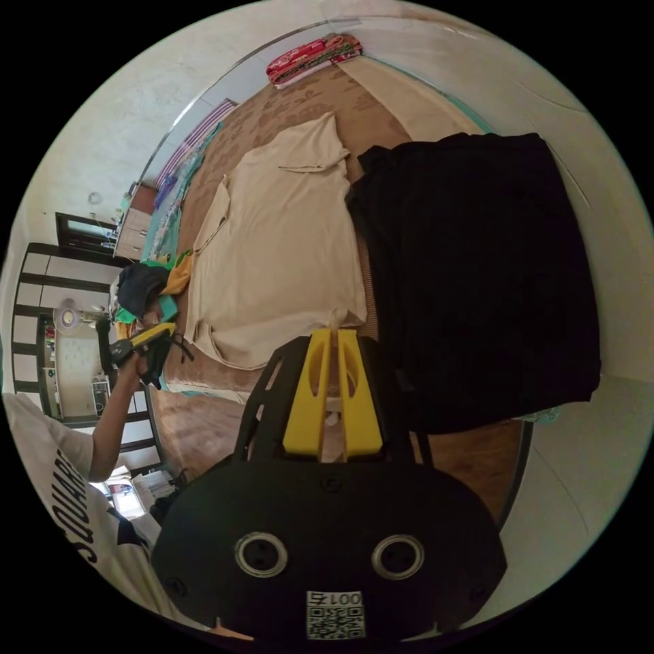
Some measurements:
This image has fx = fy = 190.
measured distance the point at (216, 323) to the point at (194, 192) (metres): 0.939
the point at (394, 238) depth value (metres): 0.239
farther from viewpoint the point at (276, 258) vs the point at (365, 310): point at (276, 258)
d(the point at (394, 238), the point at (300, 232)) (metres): 0.214
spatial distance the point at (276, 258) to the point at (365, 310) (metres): 0.243
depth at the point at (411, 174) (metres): 0.191
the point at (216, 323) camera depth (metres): 0.483
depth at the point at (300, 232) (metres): 0.368
